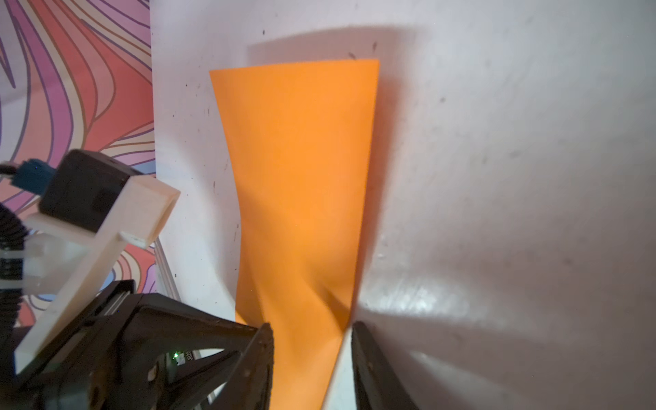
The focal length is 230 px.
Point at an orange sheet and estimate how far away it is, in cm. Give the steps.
Location: (297, 111)
Edge pixels: (294, 63), (325, 392)
Span in pixels = sqrt((325 - 294)**2 + (392 - 63)**2) = 330 px
True span ~ 14.7 cm
Distance = focal length * true span / span in pixels = 230 * 14.7 / 330 = 10.2 cm
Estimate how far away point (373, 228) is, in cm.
8.7
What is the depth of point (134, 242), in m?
0.120
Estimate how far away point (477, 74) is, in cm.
5.8
